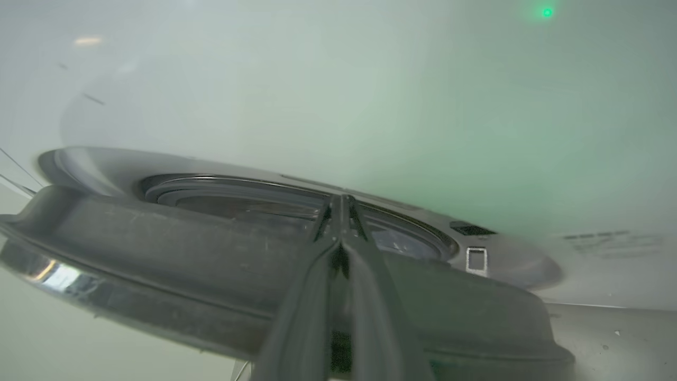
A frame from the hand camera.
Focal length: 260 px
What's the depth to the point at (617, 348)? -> Approx. 38.6cm
